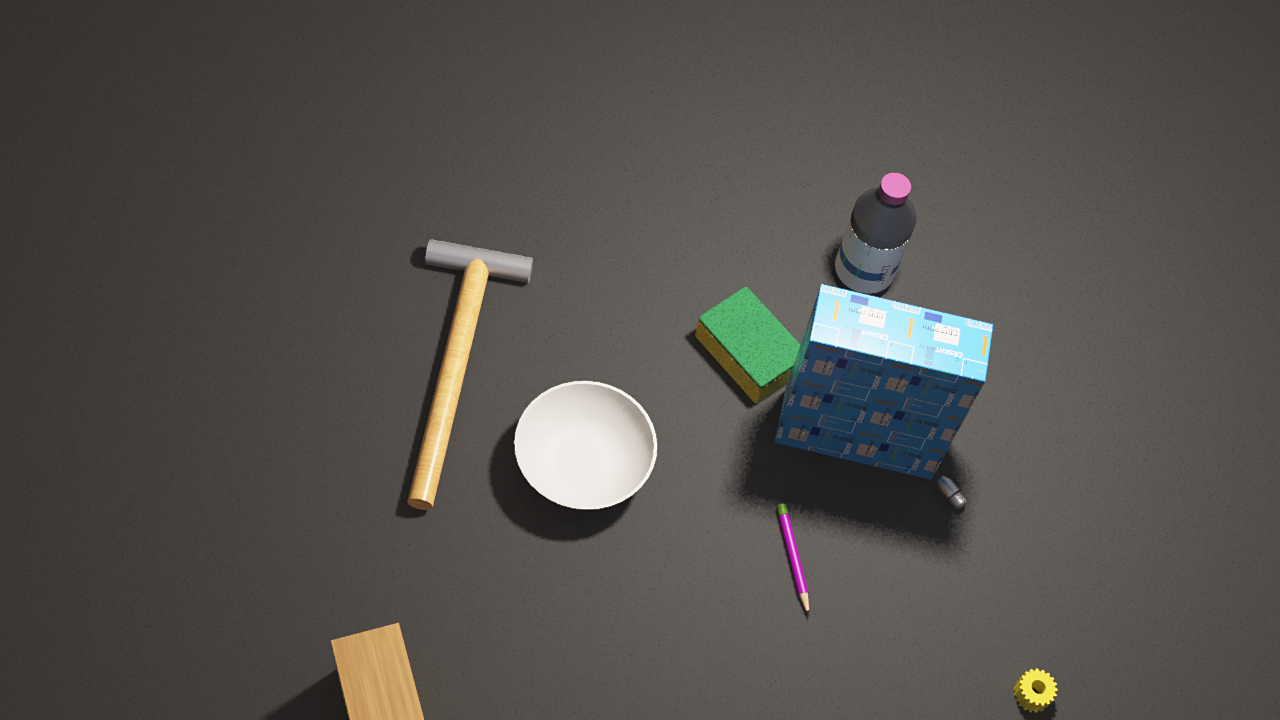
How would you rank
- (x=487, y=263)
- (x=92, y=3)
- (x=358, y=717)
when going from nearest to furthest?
(x=358, y=717) → (x=487, y=263) → (x=92, y=3)

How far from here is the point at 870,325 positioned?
160.6 centimetres

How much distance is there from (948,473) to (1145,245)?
1.252ft

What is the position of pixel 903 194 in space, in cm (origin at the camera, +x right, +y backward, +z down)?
(26.2, -173.3, -16.5)

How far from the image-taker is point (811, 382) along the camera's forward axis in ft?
5.438

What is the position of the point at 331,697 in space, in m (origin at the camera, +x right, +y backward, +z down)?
(-0.285, -1.609, 0.312)

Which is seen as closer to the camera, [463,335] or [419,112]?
[463,335]

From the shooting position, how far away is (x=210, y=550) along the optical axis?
1.668 meters

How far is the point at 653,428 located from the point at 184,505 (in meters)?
0.462

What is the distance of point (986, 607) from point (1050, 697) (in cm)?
11.0

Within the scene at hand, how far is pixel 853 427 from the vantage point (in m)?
1.714

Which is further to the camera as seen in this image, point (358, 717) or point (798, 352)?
point (798, 352)

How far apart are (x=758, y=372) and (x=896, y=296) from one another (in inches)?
8.07

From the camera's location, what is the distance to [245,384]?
1757 mm

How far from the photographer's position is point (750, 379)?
177.4 centimetres

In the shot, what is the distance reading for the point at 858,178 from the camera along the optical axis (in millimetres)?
1948

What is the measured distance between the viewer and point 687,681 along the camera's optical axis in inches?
64.82

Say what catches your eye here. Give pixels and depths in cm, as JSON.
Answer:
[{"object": "bottle", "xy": [876, 237], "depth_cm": 176.7}, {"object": "sponge", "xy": [749, 343], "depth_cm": 178.6}]
